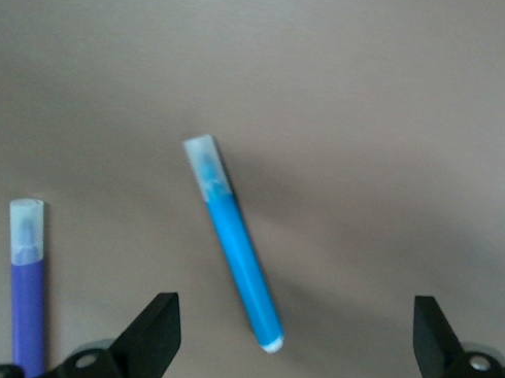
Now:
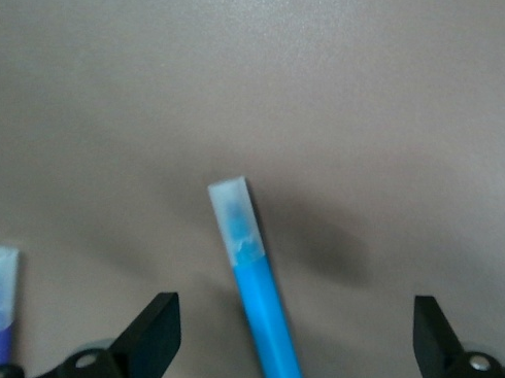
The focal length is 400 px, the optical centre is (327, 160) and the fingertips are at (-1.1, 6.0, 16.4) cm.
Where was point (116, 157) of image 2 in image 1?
[113, 124]
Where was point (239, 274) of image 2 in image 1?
[211, 208]
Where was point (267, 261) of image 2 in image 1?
[234, 199]
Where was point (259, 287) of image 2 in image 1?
[227, 218]
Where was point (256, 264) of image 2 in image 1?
[223, 200]
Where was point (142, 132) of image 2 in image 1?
[133, 104]
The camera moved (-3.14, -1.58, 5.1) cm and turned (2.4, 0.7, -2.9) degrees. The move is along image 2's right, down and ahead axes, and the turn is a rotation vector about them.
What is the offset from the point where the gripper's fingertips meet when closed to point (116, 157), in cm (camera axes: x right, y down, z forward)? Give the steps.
Match in image 1: (113, 124)
Lens distortion: small
With the camera's turn undone = (113, 124) rotated by (-2.4, -0.7, 2.9) degrees = (109, 130)
Disparity in y = 130 - 157 = -27 px
Pixels from centre = 130 - 160 = -30 px
Depth = (focal length × move down - pixels from centre × move ahead) / disparity = (400 × (-1.58) - (-30) × 5.1) / (-27) = (-632 - (-153)) / (-27) = -479 / (-27) = 17.7 cm
Right of the camera = (x - centre x) × depth / focal length = (116 - 327) × 17.7 / 400 = -9.3 cm
Down from the camera = (y - centre y) × depth / focal length = (157 - 160) × 17.7 / 400 = -0.1 cm
Offset = (right, down, depth) - fingertips = (-9.3, -0.1, 17.7) - (-1.1, 6.0, 16.4) = (-8.2, -6.1, 1.3) cm
Between the fingers? no
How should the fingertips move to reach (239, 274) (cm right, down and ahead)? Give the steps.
Match in image 1: (211, 208)
Lens distortion: small
With the camera's turn undone = (211, 208) rotated by (-2.4, -0.7, 2.9) degrees = (202, 219)
Disparity in y = 219 - 274 = -55 px
Pixels from centre = 219 - 160 = 59 px
Depth = (focal length × move down - pixels from centre × move ahead) / disparity = (400 × (-1.58) - 59 × 5.1) / (-55) = (-632 - 300.9) / (-55) = -932.9 / (-55) = 17.0 cm
Right of the camera = (x - centre x) × depth / focal length = (239 - 327) × 17.0 / 400 = -3.7 cm
Down from the camera = (y - centre y) × depth / focal length = (274 - 160) × 17.0 / 400 = 4.8 cm
Offset = (right, down, depth) - fingertips = (-3.7, 4.8, 17.0) - (-1.1, 6.0, 16.4) = (-2.6, -1.2, 0.6) cm
Between the fingers? maybe
